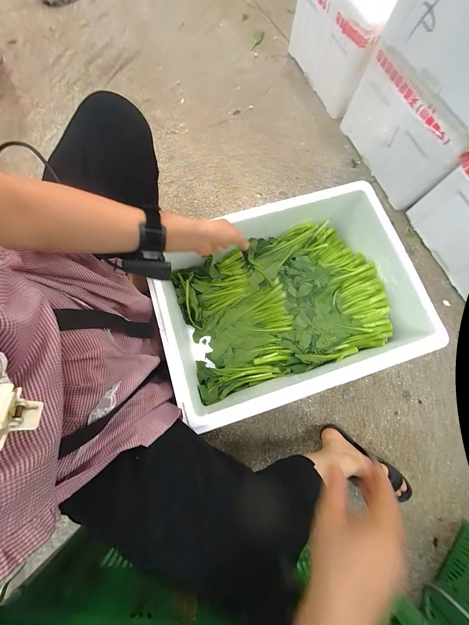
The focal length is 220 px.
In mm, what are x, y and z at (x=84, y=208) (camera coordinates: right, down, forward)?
(-182, -126, 266)

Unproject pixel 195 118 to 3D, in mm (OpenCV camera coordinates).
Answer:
(-153, -762, 860)

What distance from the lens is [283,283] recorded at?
0.573m

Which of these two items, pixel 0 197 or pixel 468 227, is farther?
pixel 468 227

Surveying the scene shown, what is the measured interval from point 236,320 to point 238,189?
49.9cm

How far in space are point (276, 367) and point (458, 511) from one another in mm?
629

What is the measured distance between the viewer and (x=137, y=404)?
0.373 meters

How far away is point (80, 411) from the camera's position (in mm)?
266

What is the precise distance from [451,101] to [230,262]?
2.189ft

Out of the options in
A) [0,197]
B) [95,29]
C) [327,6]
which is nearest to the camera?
[0,197]

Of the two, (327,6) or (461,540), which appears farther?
(327,6)

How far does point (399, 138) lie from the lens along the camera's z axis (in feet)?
2.136

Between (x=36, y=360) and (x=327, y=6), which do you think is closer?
(x=36, y=360)

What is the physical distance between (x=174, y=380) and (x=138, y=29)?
1.535m

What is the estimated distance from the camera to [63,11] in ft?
3.303

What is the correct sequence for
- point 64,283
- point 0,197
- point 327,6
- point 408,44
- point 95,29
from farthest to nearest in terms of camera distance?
point 95,29, point 327,6, point 408,44, point 64,283, point 0,197

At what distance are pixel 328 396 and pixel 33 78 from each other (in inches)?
65.00

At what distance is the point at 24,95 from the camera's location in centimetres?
86.4

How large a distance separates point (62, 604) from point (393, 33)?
1307 millimetres

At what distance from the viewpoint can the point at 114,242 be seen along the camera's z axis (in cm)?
29.4

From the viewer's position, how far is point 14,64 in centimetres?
91.6

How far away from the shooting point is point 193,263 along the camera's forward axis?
2.043 ft

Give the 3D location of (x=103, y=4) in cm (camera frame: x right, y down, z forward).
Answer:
(-61.6, -144.7, 102.8)
